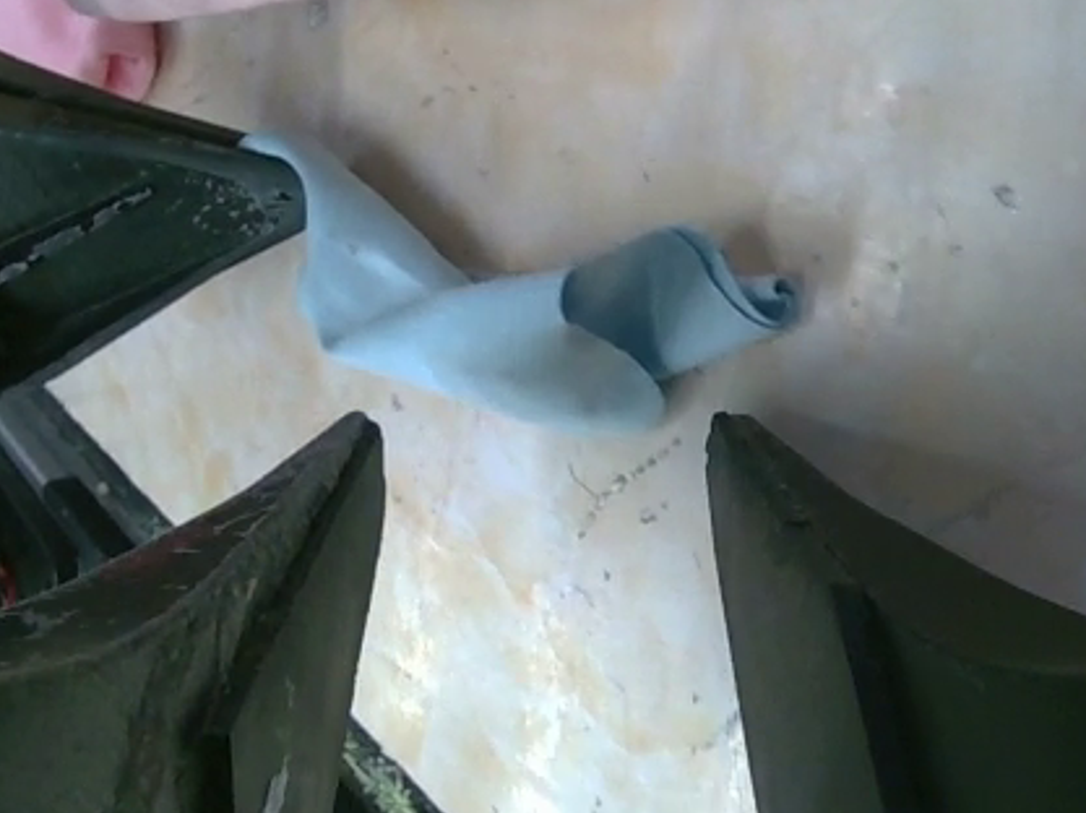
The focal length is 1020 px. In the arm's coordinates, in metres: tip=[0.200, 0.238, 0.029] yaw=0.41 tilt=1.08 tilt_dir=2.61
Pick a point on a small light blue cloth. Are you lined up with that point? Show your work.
Small light blue cloth: pixel (569, 350)
Where the gripper would land if lowered vertically: (622, 420)
Error right in the image ≈ -0.005 m
Error up in the image ≈ 0.011 m
Image right, in the arm's axes = (cos(yaw), sin(yaw)) = (cos(0.41), sin(0.41)) = (0.917, 0.399)
Image up, in the arm's axes = (-sin(yaw), cos(yaw)) = (-0.399, 0.917)
Move = error right × image right + error up × image up = -0.005 × (0.917, 0.399) + 0.011 × (-0.399, 0.917) = (-0.009, 0.008) m
Target = tip + move = (0.200, 0.238) + (-0.009, 0.008) = (0.191, 0.246) m
Distance to move = √((-0.009)² + 0.008²) = 0.012 m
Lined up (within 0.02 m)? 0.012 < 0.02, so yes
